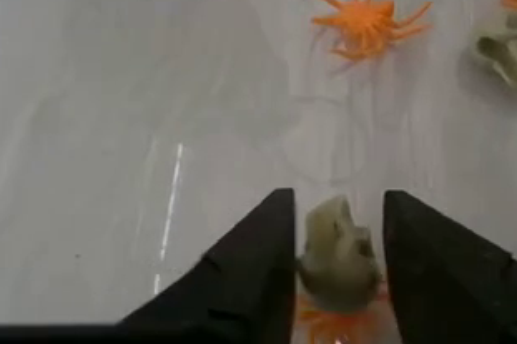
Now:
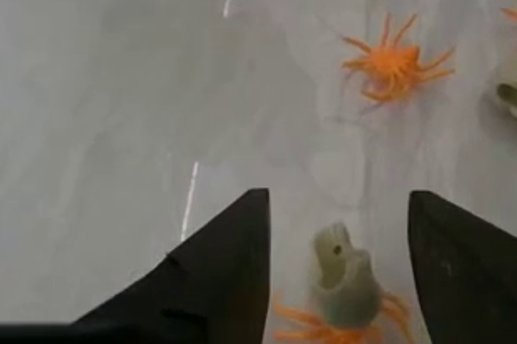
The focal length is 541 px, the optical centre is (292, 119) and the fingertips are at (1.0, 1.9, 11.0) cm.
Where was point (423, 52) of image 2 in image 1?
[397, 7]
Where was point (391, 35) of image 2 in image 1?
out of view
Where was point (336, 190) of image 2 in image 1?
[305, 160]
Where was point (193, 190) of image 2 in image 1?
[177, 173]
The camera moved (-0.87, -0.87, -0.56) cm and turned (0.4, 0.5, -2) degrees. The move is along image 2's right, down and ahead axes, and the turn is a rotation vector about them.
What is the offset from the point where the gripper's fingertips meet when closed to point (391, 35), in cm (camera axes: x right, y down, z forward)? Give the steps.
In image 1: out of view, so can't triangulate
Depth ≈ 17.1 cm
Right of the camera = (x - centre x) · depth / focal length = (391 - 292) · 17.1 / 541 = 3.1 cm
Down from the camera = (y - centre y) · depth / focal length = (35 - 119) · 17.1 / 541 = -2.7 cm
From the fingertips = (right, down, depth) - fingertips = (3.1, -2.7, 17.1) - (1.0, 1.9, 11.0) = (2.1, -4.6, 6.1) cm
Would closing now pinch that exact spot? no
